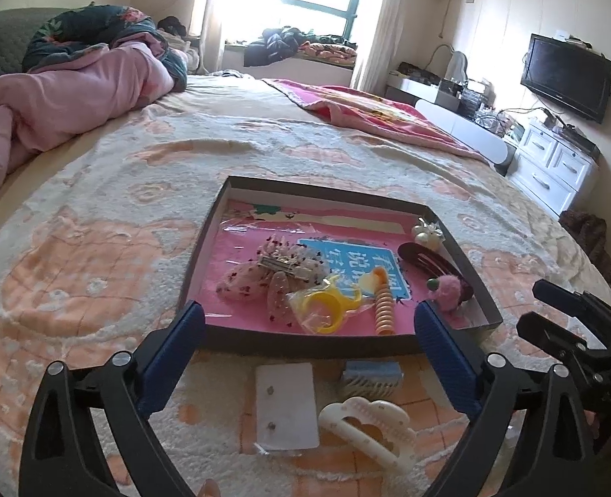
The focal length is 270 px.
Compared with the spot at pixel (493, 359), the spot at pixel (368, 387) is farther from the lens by 3.8 inches.
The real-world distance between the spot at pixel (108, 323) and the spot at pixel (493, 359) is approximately 10.2 inches.
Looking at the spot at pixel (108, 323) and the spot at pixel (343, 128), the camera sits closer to the spot at pixel (108, 323).
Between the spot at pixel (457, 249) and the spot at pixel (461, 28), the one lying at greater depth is the spot at pixel (461, 28).
